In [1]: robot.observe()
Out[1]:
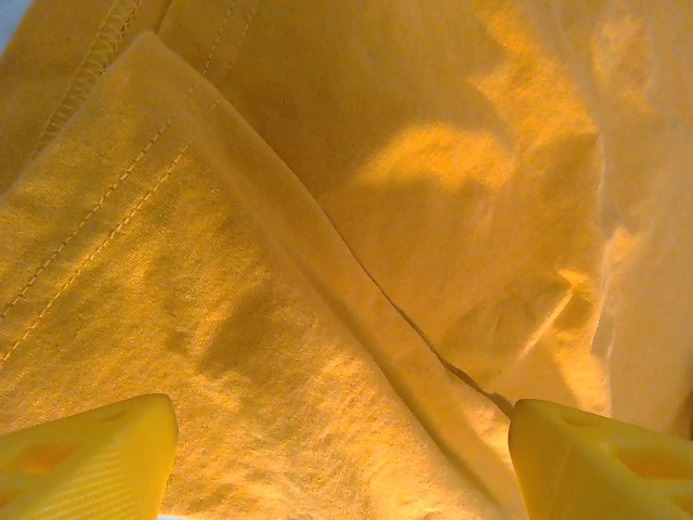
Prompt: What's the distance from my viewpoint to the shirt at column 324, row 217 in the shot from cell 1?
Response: 149 millimeters

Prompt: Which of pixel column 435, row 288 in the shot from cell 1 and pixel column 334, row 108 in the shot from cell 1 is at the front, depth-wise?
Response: pixel column 334, row 108 in the shot from cell 1

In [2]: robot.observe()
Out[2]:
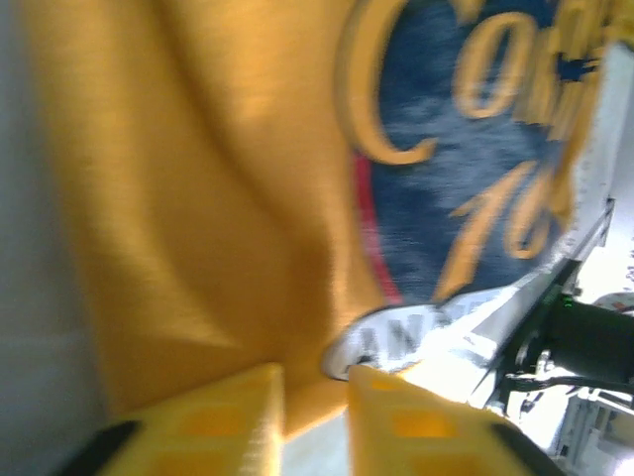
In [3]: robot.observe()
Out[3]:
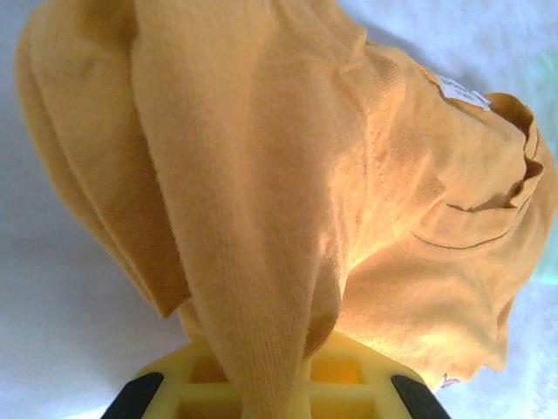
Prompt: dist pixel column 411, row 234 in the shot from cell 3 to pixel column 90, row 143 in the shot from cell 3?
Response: 119 millimeters

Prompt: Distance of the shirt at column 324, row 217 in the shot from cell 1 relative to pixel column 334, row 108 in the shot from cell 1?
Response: 38 millimeters

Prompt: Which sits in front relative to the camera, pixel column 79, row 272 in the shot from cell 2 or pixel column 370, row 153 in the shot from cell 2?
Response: pixel column 79, row 272 in the shot from cell 2

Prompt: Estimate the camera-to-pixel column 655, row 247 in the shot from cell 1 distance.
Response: 272 millimeters

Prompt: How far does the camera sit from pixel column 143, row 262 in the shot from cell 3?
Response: 93 millimeters

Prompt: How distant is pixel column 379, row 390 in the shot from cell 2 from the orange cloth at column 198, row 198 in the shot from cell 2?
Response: 51 millimeters

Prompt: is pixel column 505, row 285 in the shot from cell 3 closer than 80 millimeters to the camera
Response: no

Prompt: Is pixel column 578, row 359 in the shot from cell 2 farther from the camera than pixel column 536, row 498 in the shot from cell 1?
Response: yes

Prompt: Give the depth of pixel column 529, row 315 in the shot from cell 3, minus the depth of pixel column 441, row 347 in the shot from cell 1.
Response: 170 millimeters

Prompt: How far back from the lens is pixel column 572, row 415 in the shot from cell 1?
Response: 82 millimeters

